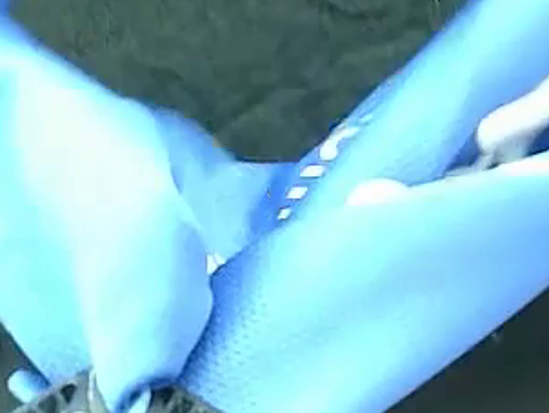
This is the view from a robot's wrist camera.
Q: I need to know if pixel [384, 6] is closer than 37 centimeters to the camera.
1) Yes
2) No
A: 1
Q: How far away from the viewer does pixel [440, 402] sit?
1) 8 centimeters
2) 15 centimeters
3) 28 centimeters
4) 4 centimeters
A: 3
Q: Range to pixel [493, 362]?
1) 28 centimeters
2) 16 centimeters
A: 1
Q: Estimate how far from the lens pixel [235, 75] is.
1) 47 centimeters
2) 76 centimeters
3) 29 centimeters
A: 3
